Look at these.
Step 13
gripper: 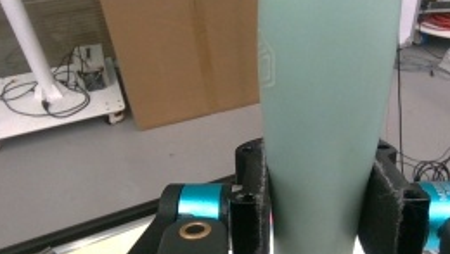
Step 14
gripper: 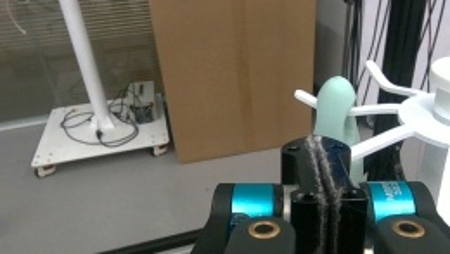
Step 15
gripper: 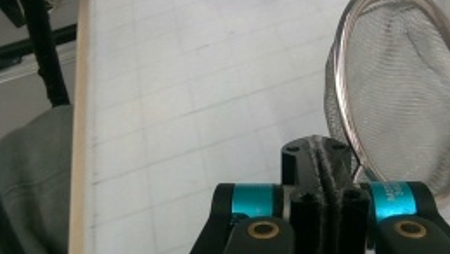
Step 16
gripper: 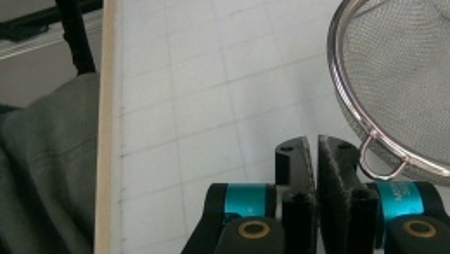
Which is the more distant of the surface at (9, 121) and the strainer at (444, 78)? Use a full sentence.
Between the surface at (9, 121) and the strainer at (444, 78), the greater distance from the camera belongs to the surface at (9, 121).
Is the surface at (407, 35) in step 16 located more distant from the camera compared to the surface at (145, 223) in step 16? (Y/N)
N
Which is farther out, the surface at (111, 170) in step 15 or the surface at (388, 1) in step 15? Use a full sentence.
From the camera's viewpoint, the farther of the surface at (111, 170) in step 15 and the surface at (388, 1) in step 15 is the surface at (111, 170) in step 15.
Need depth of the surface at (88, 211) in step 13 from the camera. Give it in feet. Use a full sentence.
The distance between the lens and the surface at (88, 211) in step 13 is 4.8 ft.
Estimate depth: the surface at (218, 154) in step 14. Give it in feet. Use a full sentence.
The distance from the camera to the surface at (218, 154) in step 14 is 6.5 ft.
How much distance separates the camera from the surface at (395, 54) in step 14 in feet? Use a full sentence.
The estimated depth of the surface at (395, 54) in step 14 from the camera is 3.9 ft.
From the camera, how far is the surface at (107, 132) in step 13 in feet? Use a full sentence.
The camera sees the surface at (107, 132) in step 13 at a depth of 6.2 ft.
